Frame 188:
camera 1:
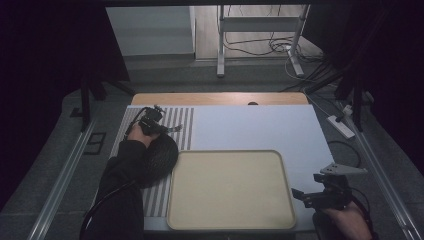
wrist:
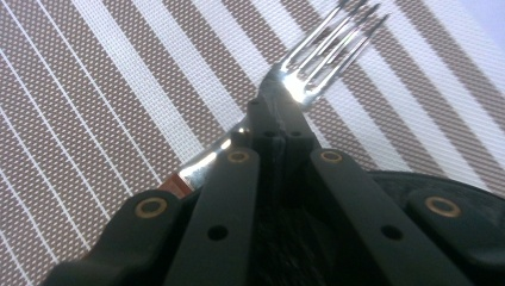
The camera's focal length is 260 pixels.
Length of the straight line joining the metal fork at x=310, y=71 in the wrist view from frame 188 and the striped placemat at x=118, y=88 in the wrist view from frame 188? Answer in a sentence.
That's roughly 3.3 inches.
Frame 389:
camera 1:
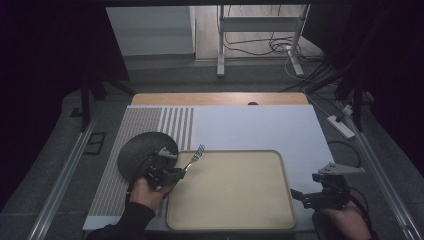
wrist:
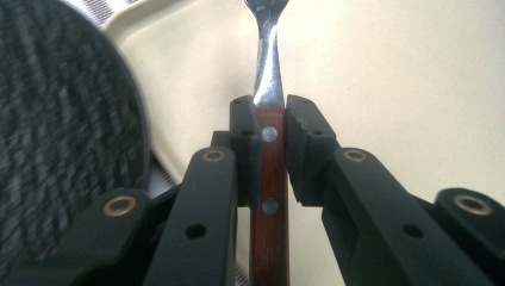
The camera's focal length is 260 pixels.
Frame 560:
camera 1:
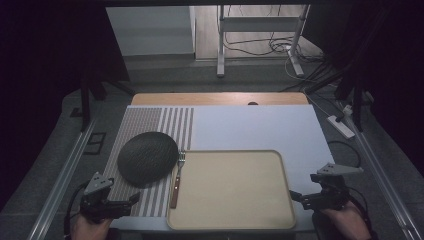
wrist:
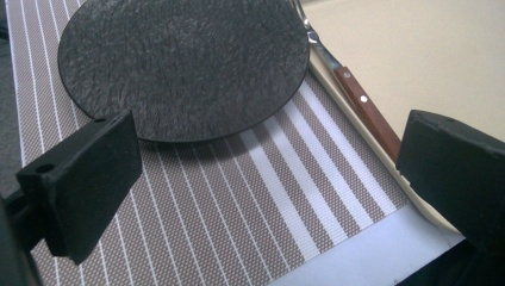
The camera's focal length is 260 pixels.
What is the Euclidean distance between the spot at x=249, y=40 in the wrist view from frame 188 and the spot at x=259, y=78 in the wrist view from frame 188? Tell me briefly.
Best guess: 0.7 inches.
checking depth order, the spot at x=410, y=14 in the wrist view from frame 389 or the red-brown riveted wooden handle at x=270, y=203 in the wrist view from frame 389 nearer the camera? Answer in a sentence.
That's the red-brown riveted wooden handle at x=270, y=203 in the wrist view from frame 389.
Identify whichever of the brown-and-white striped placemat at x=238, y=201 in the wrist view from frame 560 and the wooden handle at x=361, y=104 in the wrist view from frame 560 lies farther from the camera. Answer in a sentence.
It would be the wooden handle.
